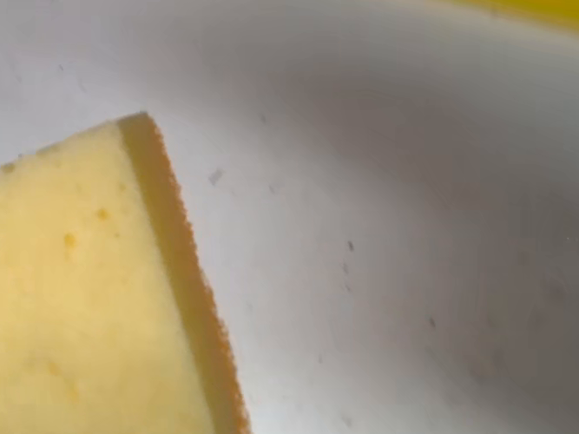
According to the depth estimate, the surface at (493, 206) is 23 centimetres from the camera.
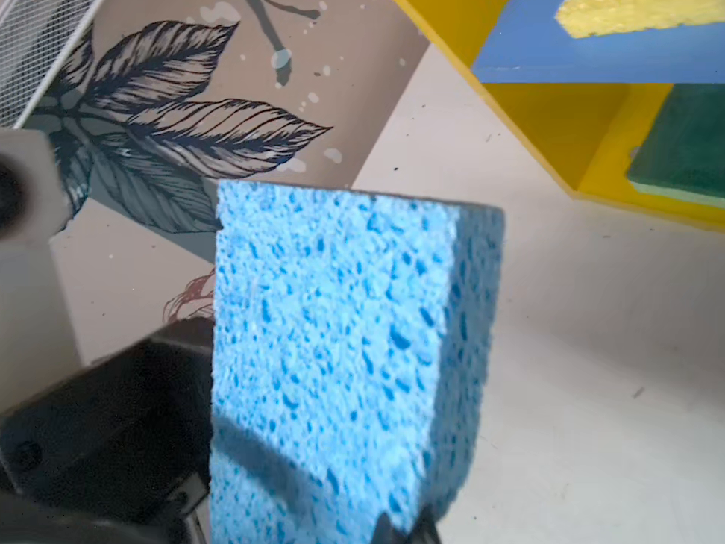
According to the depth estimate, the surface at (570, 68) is 23 centimetres from the camera.
